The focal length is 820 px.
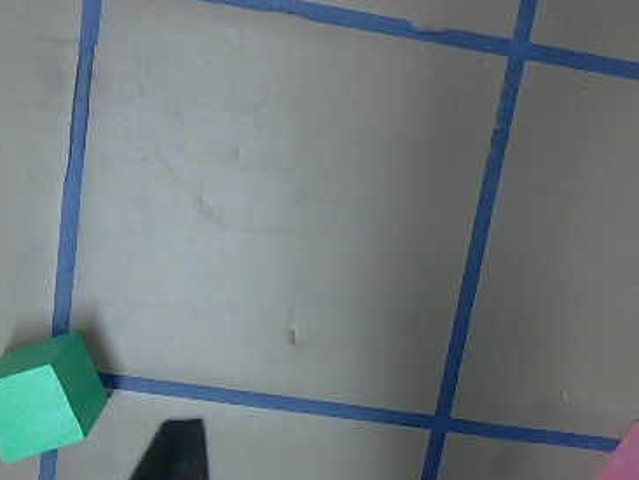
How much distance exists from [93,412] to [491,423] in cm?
24.4

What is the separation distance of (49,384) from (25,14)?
203 mm

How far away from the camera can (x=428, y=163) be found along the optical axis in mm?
477

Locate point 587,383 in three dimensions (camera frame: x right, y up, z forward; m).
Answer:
(0.171, -0.092, 0.511)

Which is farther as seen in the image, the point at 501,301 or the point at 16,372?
the point at 501,301

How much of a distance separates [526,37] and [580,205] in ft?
0.346

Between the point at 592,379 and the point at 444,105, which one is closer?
the point at 444,105

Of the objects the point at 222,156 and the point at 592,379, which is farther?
the point at 592,379

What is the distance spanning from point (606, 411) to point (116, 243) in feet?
1.063

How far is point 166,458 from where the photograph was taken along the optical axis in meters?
0.131

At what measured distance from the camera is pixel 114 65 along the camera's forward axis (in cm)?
46.8

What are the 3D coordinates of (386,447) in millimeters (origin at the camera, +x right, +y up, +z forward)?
(43, -133, 524)

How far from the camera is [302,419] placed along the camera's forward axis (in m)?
0.520

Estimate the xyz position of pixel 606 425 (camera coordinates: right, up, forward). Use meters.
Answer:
(0.186, -0.121, 0.518)

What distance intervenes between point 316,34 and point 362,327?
0.582 feet

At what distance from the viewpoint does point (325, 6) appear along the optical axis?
45.7 cm

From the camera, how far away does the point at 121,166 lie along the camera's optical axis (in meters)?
0.482

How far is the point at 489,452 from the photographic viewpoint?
1.719ft

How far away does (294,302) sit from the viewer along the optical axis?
0.501 meters

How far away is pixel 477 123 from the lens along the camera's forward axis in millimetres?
471

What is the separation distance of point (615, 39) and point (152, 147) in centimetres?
27.4
